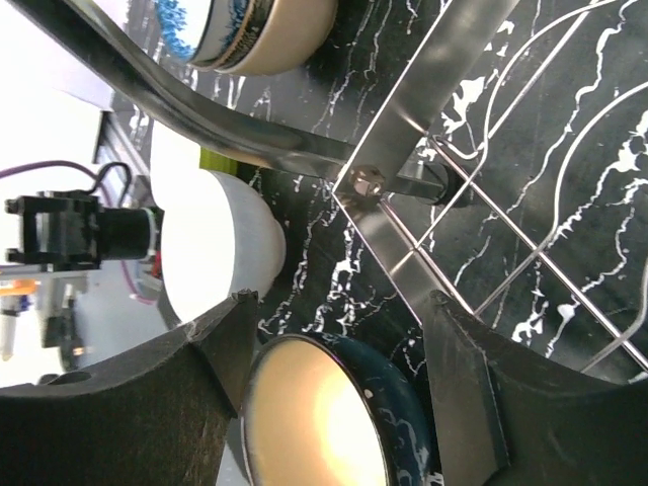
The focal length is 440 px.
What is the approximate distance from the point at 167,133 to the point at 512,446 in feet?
1.365

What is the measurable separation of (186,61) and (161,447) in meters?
0.262

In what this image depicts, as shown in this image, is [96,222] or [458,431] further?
[96,222]

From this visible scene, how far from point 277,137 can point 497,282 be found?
0.427 feet

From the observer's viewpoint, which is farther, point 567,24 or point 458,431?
point 567,24

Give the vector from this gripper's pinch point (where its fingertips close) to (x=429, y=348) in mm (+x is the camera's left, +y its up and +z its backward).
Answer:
(-28, -13, 18)

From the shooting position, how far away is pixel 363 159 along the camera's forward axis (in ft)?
0.597

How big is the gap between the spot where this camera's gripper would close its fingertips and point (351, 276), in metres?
0.148

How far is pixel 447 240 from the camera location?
0.239 meters

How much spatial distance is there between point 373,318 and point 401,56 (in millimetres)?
164

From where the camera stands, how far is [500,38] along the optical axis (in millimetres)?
213

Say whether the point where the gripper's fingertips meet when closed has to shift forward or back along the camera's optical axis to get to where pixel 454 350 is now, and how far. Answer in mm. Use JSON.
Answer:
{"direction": "back", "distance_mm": 51}

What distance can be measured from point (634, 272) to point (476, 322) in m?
0.107

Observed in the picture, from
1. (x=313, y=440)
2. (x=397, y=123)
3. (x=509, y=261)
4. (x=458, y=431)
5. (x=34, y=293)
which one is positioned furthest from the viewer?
(x=34, y=293)

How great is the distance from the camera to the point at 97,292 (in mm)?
779

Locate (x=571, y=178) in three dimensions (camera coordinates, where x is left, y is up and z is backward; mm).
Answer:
(-111, 29, -187)

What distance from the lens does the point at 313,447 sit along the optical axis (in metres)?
0.274

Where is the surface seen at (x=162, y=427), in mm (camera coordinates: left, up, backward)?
(28, -32, -78)

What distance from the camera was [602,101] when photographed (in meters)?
0.178

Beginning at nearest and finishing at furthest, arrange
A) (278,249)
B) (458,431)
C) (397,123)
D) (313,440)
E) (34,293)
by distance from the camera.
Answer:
1. (458,431)
2. (397,123)
3. (313,440)
4. (278,249)
5. (34,293)

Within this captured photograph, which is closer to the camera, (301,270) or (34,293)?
(301,270)

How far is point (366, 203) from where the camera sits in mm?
194

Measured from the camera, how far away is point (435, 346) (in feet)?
0.396

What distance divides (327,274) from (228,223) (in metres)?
0.077

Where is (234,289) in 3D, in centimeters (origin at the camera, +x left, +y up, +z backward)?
(5.8, -3.0, -29.5)

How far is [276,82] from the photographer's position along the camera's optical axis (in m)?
0.365

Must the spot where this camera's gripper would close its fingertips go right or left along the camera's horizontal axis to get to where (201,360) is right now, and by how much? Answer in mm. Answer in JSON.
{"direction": "left", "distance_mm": 31}
